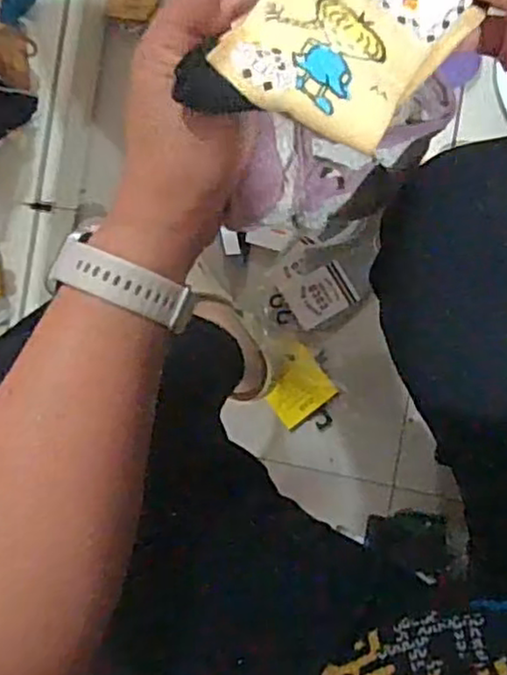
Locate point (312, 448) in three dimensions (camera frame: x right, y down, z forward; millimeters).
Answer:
(76, 133, 845)

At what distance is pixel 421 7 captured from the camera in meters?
0.288

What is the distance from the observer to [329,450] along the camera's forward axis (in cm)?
83.9

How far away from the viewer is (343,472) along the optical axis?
0.836 meters

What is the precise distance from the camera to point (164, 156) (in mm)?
302

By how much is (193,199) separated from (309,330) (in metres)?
0.516

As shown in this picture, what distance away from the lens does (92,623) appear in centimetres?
31.4

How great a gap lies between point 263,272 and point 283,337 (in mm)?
81

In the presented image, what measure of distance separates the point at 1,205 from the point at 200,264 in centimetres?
22.5

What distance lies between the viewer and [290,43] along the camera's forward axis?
0.277 meters

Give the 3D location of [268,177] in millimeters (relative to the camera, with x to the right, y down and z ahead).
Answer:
(8, -78, 324)

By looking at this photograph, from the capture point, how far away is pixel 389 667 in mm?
383

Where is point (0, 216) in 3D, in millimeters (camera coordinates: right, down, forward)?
(-270, -135, 763)

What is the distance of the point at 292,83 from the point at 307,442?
0.619 m

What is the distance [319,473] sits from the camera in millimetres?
845

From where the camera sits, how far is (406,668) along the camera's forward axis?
37.7 cm

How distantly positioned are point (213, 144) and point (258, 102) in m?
0.032

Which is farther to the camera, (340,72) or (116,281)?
(116,281)

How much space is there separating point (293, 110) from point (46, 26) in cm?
58.0
